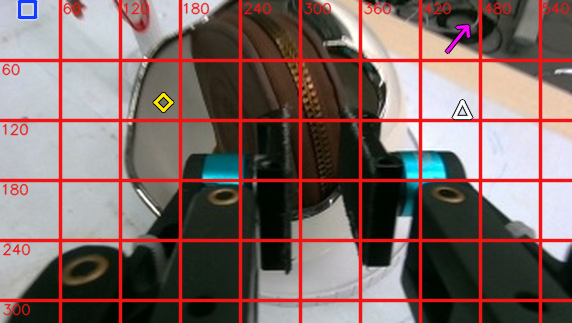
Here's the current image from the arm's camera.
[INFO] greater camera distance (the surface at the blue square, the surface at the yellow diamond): The surface at the blue square.
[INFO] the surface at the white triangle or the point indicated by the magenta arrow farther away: The point indicated by the magenta arrow.
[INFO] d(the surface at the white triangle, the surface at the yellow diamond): 21.6 cm.
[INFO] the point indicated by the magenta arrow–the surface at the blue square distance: 143.1 cm.
